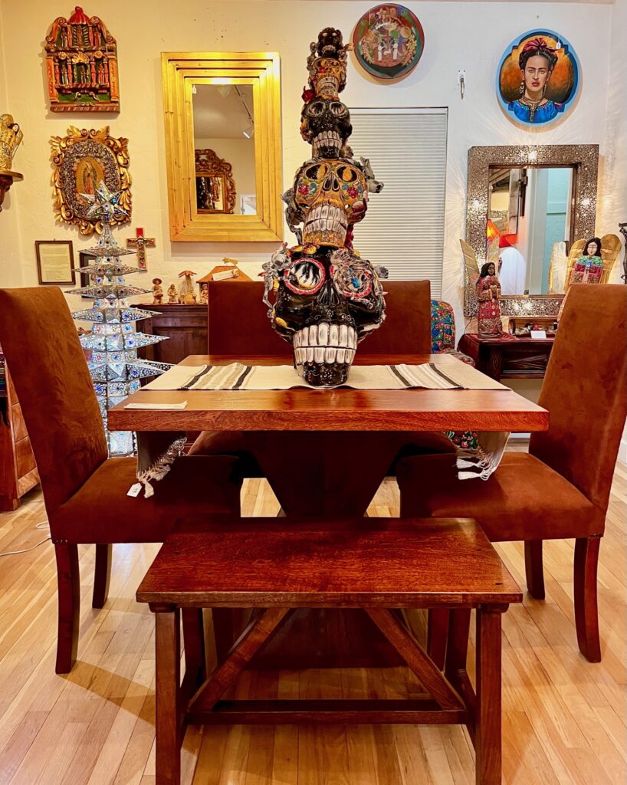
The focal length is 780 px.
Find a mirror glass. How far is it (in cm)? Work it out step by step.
Position in the image: (224, 149)
Endpoints: (221, 84), (228, 213)
Size in the image = √((228 − 221)² + (213 − 84)²) = 129 px
True size ≈ 62.0 cm
Distance = focal length × true size / size in the image = 780 × 62.0 / 129 = 374.9 cm
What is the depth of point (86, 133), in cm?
375.9
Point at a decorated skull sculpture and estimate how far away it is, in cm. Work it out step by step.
Position in the image: (326, 254)
Endpoints: (323, 385), (329, 27)
Size in the image = √((329 − 323)² + (385 − 27)²) = 358 px
True size ≈ 96.5 cm
Distance = focal length × true size / size in the image = 780 × 96.5 / 358 = 210.3 cm
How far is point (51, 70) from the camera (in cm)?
368.7
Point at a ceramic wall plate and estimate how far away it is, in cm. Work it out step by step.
Position in the image: (389, 41)
Endpoints: (389, 3), (389, 78)
Size in the image = 78 − 3 = 75 px
True size ≈ 36.0 cm
Distance = focal length × true size / size in the image = 780 × 36.0 / 75 = 374.4 cm
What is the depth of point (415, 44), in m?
3.71
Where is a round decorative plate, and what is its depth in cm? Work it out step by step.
Position in the image: (538, 78)
Endpoints: (526, 126), (549, 30)
Size in the image = √((549 − 526)² + (126 − 30)²) = 99 px
True size ≈ 47.5 cm
Distance = focal length × true size / size in the image = 780 × 47.5 / 99 = 374.2 cm
